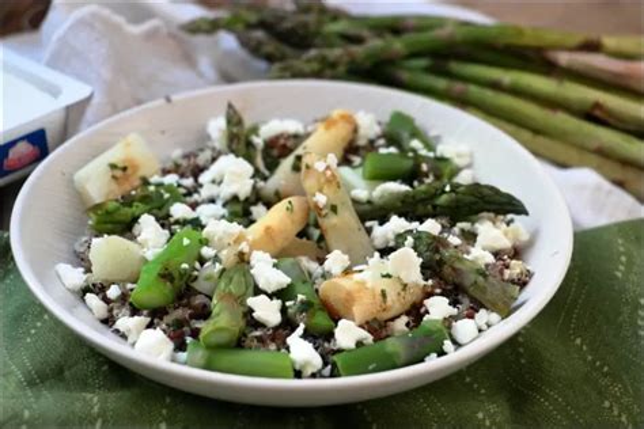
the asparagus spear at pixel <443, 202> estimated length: 63 millimetres
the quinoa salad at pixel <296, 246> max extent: 162 millimetres
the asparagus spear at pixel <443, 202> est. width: 13 millimetres
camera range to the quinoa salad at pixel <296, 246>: 496 millimetres
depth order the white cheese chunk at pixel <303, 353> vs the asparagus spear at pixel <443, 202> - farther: the asparagus spear
